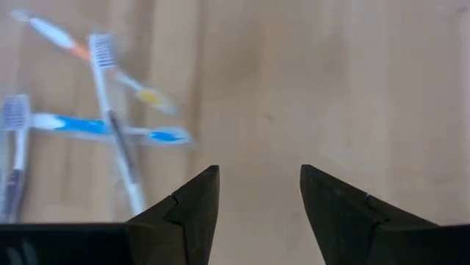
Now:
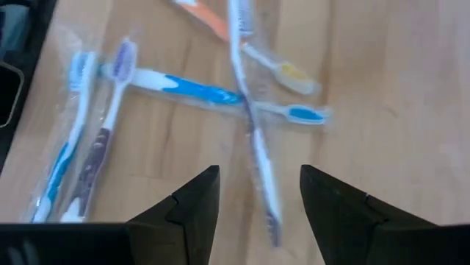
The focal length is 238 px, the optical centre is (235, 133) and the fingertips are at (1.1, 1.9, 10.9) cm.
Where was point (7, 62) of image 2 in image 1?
out of view
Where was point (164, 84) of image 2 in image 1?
[55, 124]
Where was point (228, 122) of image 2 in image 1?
[111, 150]
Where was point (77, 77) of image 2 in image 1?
out of view
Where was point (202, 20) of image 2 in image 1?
[84, 62]
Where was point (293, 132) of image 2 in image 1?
[167, 153]
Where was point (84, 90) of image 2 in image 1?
out of view
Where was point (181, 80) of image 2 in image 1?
[67, 119]
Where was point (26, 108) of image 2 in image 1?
out of view
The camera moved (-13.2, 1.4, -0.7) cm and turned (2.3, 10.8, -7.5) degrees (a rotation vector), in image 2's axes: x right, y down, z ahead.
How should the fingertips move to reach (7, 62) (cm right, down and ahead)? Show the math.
Same point in image 1: out of view, so can't triangulate
Estimated depth ≈ 16.9 cm
Right of the camera ≈ -16.4 cm
Down from the camera ≈ -5.1 cm
Offset = (right, down, depth) - fingertips = (-16.4, -5.1, 16.9) - (1.1, 1.9, 10.9) = (-17.5, -7.0, 6.0) cm
Would closing now pinch that exact spot? no
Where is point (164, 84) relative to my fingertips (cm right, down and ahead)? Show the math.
Same point in image 1: (55, 124)
Lens distortion: small
Without the rotation = (55, 124) rotated by (-2.3, -10.8, 7.5) degrees = (-25, 102)
Disparity in x = -25 - 164 = -189 px
Pixels from centre = -25 - 235 = -260 px
Depth = (focal length · move right - pixels from centre · move ahead) / disparity = (238 · (-13.2) - (-260) · (-0.7)) / (-189) = (-3141.6 - 182) / (-189) = -3323.6 / (-189) = 17.6 cm
Right of the camera = (x - centre x) · depth / focal length = (164 - 235) · 17.6 / 238 = -5.3 cm
Down from the camera = (y - centre y) · depth / focal length = (84 - 133) · 17.6 / 238 = -3.6 cm
Offset = (right, down, depth) - fingertips = (-5.3, -3.6, 17.6) - (1.1, 1.9, 10.9) = (-6.4, -5.5, 6.7) cm
Would closing now pinch that exact spot? no
